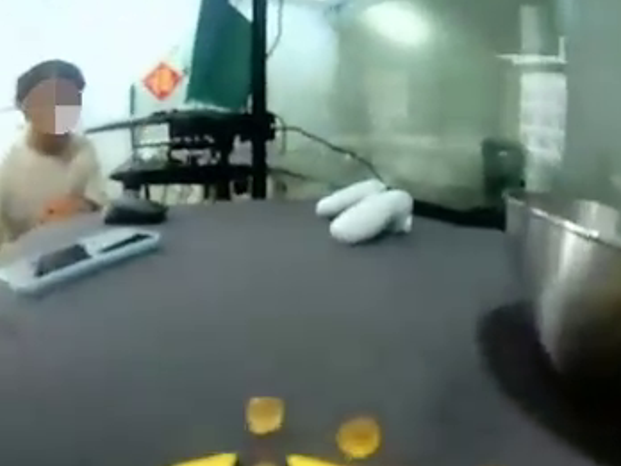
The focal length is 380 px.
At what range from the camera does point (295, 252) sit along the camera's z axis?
0.361m

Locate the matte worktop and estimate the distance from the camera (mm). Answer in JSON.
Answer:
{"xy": [122, 354], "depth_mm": 174}

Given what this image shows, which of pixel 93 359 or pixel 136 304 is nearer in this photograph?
pixel 93 359

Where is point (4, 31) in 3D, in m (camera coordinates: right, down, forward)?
(-3.143, -2.396, 2.605)

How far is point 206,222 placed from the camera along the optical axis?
0.482 meters

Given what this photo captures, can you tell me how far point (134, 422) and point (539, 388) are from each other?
198mm

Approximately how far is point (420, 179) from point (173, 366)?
2.376 ft

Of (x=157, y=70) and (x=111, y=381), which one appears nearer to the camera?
(x=111, y=381)

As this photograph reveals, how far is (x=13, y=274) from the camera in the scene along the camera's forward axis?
26.0cm

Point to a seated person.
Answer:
(41, 175)

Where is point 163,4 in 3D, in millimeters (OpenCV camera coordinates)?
(-1464, -2546, 3289)

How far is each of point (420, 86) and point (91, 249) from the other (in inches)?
27.38

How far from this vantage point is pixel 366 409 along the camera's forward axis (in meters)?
0.147

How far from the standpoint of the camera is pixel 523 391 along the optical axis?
157 millimetres

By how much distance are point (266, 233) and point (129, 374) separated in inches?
11.34

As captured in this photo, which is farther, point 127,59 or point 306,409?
point 127,59

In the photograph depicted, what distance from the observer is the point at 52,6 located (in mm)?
2796

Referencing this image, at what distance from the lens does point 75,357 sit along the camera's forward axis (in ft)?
0.539

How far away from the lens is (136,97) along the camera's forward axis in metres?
3.583
